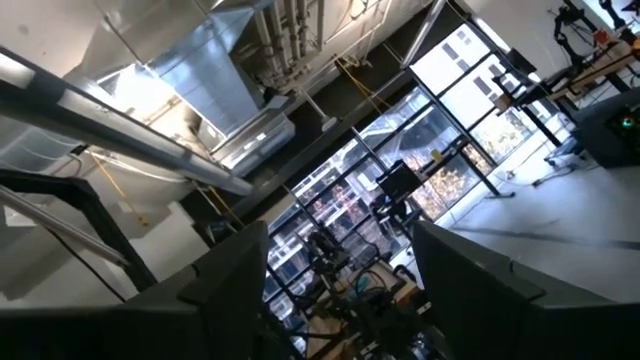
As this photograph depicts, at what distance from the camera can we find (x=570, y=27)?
344.4 cm

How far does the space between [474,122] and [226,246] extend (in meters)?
5.574

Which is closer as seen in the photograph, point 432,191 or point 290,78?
point 290,78

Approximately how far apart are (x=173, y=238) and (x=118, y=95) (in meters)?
3.284

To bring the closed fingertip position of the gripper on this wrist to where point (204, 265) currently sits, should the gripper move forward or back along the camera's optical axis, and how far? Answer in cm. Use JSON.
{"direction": "back", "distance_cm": 3.8}

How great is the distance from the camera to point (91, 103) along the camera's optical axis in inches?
53.31

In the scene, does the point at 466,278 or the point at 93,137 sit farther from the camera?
the point at 93,137

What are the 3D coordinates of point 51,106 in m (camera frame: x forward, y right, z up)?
(1.167, -0.965, 0.264)

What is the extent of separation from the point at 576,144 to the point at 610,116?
1.091 metres

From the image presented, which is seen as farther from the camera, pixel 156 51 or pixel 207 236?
pixel 207 236

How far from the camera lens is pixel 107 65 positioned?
5.917ft

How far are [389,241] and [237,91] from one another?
3.274 meters

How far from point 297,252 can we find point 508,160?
137.68 inches

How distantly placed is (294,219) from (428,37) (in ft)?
11.713

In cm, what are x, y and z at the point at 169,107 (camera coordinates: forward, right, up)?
(338.5, -155.2, 75.0)

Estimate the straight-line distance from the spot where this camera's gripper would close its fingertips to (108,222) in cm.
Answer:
87.2

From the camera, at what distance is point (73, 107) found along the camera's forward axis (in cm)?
125.4

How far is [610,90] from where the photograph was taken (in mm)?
3322

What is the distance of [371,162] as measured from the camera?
520.4 cm

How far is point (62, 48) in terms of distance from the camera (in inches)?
71.90

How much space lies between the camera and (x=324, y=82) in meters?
5.373

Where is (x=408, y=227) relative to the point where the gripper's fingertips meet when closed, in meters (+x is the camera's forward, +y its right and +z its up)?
(4.826, 1.344, -0.705)

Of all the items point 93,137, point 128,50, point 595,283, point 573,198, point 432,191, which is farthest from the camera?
point 432,191

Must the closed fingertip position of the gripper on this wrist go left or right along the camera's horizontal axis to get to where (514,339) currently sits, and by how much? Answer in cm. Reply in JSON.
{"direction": "right", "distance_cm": 2.7}

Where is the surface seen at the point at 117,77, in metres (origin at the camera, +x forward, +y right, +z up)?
(1.867, -1.160, 0.588)

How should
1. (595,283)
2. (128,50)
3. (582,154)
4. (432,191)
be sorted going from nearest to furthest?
(128,50), (595,283), (582,154), (432,191)

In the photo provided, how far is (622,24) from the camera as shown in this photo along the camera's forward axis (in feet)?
9.833
